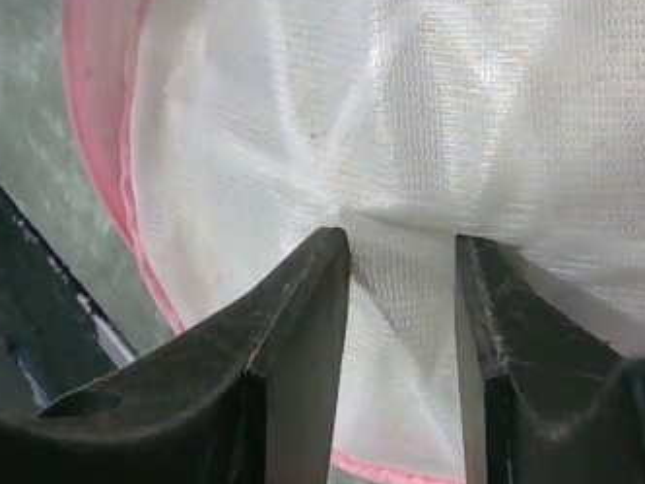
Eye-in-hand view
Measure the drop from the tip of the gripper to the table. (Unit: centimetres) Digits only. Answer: 2.9
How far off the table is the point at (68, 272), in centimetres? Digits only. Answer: 0.0
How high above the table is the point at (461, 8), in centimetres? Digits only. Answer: 3.1
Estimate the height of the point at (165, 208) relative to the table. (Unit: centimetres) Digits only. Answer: 3.5
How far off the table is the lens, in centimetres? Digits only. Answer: 12.9
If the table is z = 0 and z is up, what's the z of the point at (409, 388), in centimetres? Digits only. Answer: 2.4
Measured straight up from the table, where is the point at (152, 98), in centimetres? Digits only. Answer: 3.5
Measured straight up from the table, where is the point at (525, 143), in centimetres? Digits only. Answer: 2.8
